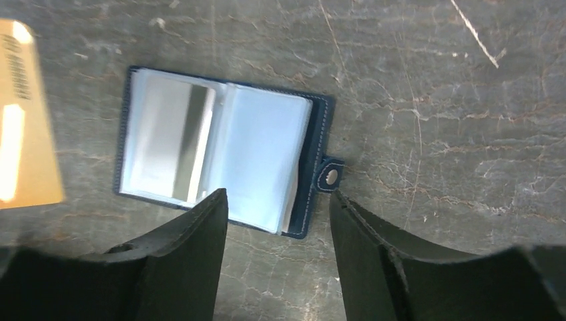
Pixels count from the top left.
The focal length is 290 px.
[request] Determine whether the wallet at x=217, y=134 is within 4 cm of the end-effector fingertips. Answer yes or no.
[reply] no
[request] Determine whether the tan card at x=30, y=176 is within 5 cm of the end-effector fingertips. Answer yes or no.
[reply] no
